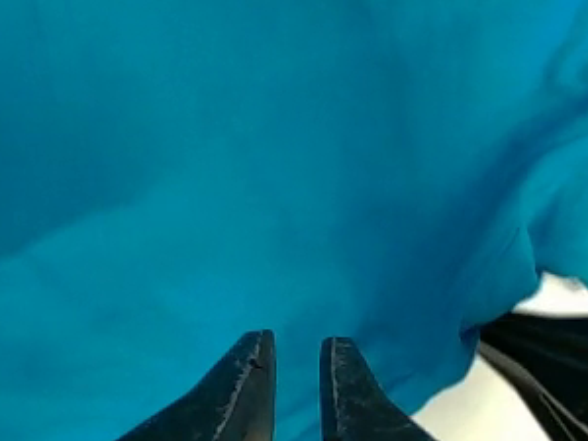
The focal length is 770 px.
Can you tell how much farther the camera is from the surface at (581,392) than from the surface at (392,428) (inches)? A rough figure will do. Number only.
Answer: 5
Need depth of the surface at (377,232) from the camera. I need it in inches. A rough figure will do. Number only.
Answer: 9
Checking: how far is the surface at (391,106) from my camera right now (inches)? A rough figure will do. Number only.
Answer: 8
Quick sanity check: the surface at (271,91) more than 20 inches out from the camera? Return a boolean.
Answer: False
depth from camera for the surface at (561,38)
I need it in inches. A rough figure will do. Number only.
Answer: 10
